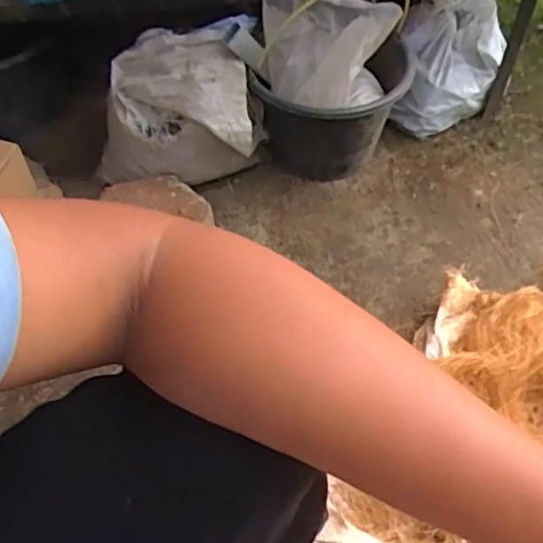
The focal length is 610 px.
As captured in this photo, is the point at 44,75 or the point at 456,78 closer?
the point at 44,75

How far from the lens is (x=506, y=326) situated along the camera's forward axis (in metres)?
0.892

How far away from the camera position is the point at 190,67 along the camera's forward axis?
97.0cm

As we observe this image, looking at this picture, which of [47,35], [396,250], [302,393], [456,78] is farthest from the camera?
[456,78]

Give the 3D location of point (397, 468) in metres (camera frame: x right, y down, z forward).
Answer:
(0.059, 0.092, 0.282)

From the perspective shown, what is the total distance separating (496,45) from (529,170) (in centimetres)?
26.6

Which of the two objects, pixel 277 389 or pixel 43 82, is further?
pixel 43 82

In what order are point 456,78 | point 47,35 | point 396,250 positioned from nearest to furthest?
point 47,35, point 396,250, point 456,78

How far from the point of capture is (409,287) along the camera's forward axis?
105.2cm

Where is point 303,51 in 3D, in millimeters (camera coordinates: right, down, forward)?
(57, -385, 1078)

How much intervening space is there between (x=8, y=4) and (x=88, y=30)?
12.3 cm

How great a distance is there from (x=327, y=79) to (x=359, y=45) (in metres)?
0.087

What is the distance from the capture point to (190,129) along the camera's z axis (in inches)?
39.34

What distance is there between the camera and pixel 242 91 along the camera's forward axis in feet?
3.285

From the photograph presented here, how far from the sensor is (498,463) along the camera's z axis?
0.268 metres

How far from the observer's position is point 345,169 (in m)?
1.129

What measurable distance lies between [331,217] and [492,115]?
45.9 cm

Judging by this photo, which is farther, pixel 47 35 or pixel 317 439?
pixel 47 35

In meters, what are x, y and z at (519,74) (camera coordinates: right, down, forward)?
(0.567, -0.450, 1.388)

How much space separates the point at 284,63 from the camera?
1020 millimetres

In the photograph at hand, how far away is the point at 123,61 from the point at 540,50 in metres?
1.006

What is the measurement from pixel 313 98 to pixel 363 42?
14.2 centimetres

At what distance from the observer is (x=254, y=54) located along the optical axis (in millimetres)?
1002
